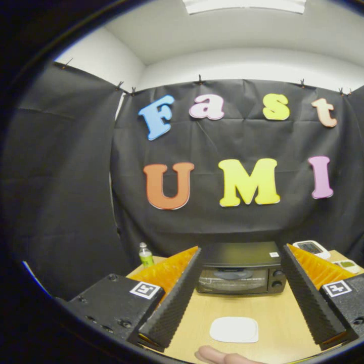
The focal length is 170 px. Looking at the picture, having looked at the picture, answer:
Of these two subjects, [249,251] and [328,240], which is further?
[328,240]

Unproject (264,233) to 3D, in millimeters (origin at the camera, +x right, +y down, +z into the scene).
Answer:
(430, 327, 780)

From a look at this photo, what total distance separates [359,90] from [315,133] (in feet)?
2.48

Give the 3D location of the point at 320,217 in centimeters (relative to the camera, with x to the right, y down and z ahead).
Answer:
(79.6, 24.8, 70.4)

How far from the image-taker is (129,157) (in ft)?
3.48

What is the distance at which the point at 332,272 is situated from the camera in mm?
55

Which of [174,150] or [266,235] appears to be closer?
[266,235]

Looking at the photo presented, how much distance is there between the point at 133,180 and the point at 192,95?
797 mm

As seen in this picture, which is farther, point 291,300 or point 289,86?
point 289,86

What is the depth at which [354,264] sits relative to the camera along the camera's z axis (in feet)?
1.08

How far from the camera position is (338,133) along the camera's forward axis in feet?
2.36

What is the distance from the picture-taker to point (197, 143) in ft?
3.29

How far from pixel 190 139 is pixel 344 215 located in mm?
1162

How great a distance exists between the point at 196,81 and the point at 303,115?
887 millimetres

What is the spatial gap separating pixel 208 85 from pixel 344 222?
152.5cm

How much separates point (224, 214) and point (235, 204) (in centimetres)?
8.9

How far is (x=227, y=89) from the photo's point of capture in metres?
1.04

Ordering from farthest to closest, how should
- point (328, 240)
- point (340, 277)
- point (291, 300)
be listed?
point (328, 240), point (291, 300), point (340, 277)

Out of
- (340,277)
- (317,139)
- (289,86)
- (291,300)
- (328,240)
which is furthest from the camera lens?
(289,86)

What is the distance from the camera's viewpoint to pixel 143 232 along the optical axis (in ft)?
3.20

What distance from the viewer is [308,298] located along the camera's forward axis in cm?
4.8

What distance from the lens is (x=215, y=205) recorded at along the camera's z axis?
0.90 metres

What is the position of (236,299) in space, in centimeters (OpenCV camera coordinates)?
(15.1, 49.9, 44.4)
